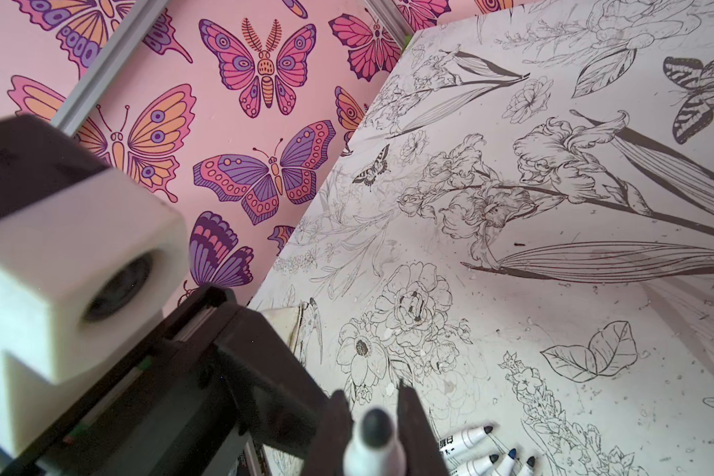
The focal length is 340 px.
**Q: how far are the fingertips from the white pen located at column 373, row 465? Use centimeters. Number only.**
3.5

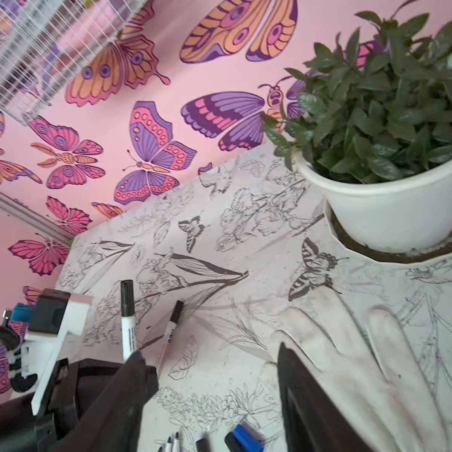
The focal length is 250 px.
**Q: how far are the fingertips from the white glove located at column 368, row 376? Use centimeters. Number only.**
24.3

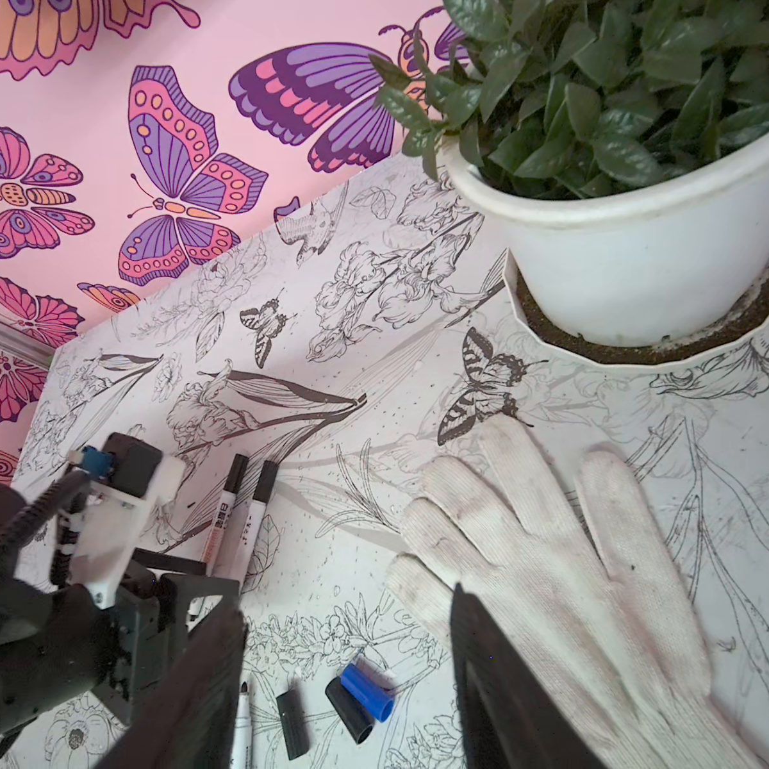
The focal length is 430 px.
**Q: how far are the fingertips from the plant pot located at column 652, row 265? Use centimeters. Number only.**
20.3

